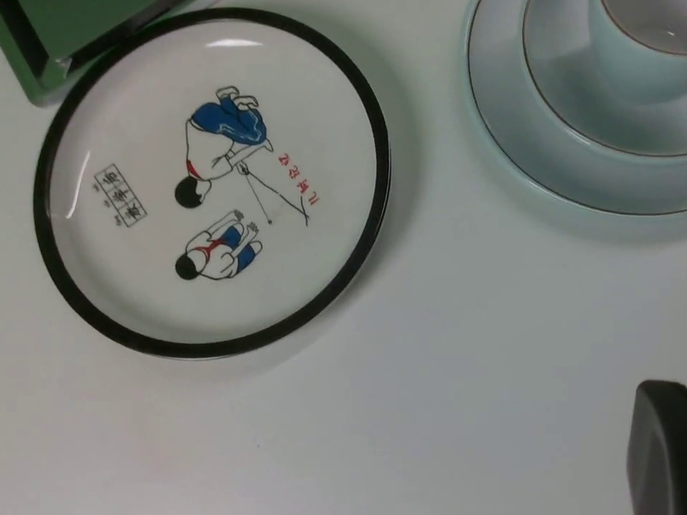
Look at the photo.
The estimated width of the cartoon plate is 7.5 inches.
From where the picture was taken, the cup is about 10.8 inches away.
